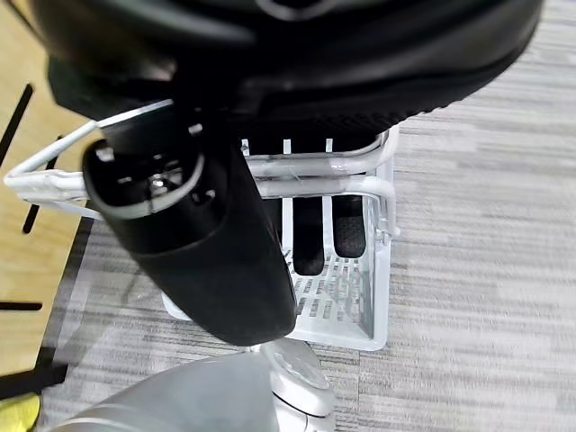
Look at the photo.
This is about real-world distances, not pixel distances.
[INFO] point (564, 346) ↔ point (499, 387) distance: 16.2 centimetres.
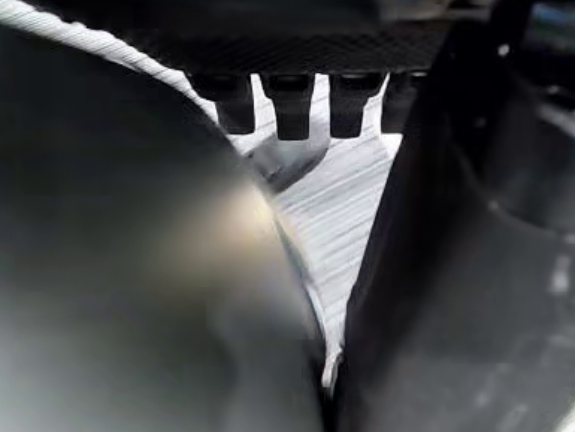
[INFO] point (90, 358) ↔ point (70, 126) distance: 4.0 centimetres.
